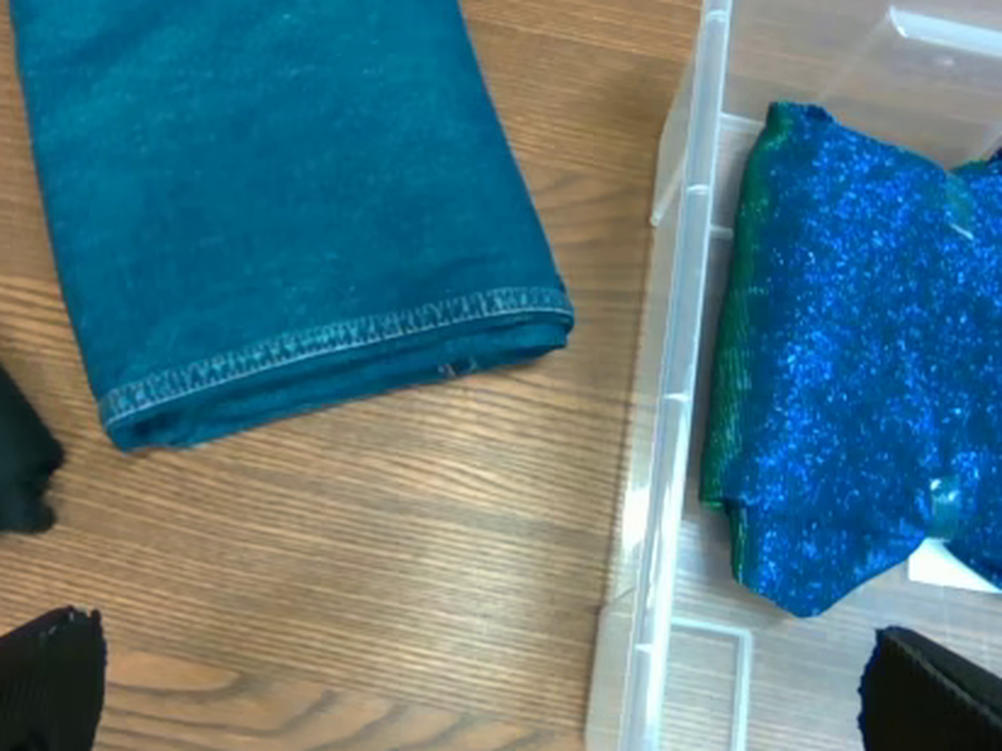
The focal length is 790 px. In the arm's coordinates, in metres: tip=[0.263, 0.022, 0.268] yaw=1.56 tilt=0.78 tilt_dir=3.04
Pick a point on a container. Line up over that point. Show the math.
Container: pixel (966, 42)
Spot straight below the gripper: (417, 641)
Error right in the picture ~ 0.245 m
Error up in the picture ~ 0.269 m
Picture right, in the arm's axes = (cos(yaw), sin(yaw)) = (cos(1.56), sin(1.56)) = (0.011, 1.000)
Picture up, in the arm's axes = (-sin(yaw), cos(yaw)) = (-1.000, 0.011)
Move = error right * picture right + error up * picture up = 0.245 * (0.011, 1.000) + 0.269 * (-1.000, 0.011) = (-0.266, 0.248) m
Goal = tip + move = (0.263, 0.022) + (-0.266, 0.248) = (-0.003, 0.270) m
Distance to move = sqrt((-0.266)**2 + 0.248**2) = 0.364 m
Lined up to begin with (within 0.02 m)? 0.364 >= 0.02, so no
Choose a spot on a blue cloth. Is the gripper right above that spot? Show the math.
Blue cloth: pixel (307, 266)
Spot straight below the gripper: (417, 641)
Error right in the picture ~ -0.055 m
Error up in the picture ~ 0.154 m
Picture right, in the arm's axes = (cos(yaw), sin(yaw)) = (cos(1.56), sin(1.56)) = (0.011, 1.000)
Picture up, in the arm's axes = (-sin(yaw), cos(yaw)) = (-1.000, 0.011)
Move = error right * picture right + error up * picture up = -0.055 * (0.011, 1.000) + 0.154 * (-1.000, 0.011) = (-0.155, -0.053) m
Goal = tip + move = (0.263, 0.022) + (-0.155, -0.053) = (0.108, -0.031) m
Distance to move = sqrt((-0.155)**2 + (-0.053)**2) = 0.164 m
Lined up (within 0.02 m)? 0.164 >= 0.02, so no
